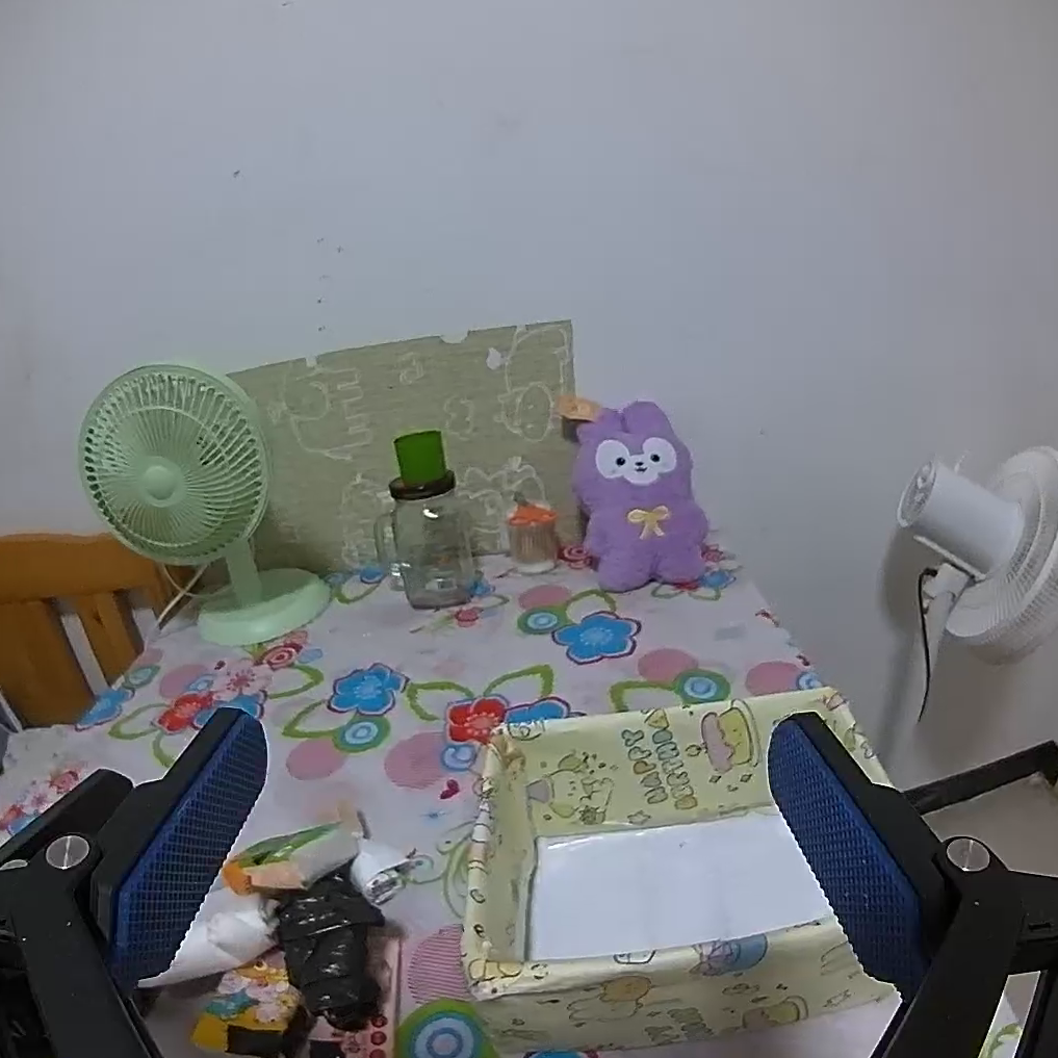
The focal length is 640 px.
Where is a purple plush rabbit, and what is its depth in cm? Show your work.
Position in the image: (645, 532)
Endpoints: (584, 506), (691, 486)
Apparent size = sqrt((691 - 584)**2 + (506 - 486)**2) = 109 px
Real size ~ 12.2 cm
Depth = focal length * real size / apparent size = 640 * 12.2 / 109 = 71.6 cm
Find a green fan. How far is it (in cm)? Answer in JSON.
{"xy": [171, 452], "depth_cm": 54.9}
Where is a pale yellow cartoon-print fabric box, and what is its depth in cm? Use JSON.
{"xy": [668, 767], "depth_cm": 33.6}
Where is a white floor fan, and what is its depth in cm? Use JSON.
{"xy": [1015, 541], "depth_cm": 60.7}
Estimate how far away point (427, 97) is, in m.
0.628
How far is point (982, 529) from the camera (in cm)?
62.3
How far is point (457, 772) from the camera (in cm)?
44.8
